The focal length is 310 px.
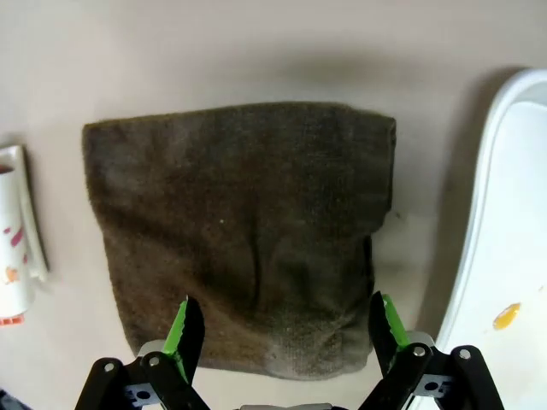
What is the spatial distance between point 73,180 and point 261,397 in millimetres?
209

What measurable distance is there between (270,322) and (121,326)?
0.130m

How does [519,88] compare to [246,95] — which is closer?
[519,88]

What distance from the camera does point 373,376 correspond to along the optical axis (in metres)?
0.189

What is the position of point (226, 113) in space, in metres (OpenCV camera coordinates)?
(-0.022, -0.046, 0.139)

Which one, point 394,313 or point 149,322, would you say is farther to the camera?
point 149,322

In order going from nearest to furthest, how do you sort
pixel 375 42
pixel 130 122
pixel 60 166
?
pixel 375 42, pixel 130 122, pixel 60 166

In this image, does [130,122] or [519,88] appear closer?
[519,88]

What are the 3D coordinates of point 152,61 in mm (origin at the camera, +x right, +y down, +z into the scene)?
(-67, -83, 149)

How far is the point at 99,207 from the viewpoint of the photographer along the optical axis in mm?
167

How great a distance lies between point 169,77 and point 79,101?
6.8 cm

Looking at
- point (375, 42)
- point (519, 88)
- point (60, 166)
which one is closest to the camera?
point (519, 88)

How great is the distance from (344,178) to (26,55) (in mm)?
242

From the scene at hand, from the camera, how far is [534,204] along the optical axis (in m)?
0.135

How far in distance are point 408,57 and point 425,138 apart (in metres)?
0.041

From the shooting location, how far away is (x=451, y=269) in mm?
158

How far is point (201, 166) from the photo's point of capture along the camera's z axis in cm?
14.8

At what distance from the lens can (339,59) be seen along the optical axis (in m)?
0.135

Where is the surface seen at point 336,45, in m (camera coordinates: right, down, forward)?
(0.030, -0.080, 0.134)

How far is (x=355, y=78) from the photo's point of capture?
5.39 inches

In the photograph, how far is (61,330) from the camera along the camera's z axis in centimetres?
23.3

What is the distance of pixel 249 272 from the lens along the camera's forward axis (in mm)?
161

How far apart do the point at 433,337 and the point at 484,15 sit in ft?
0.640
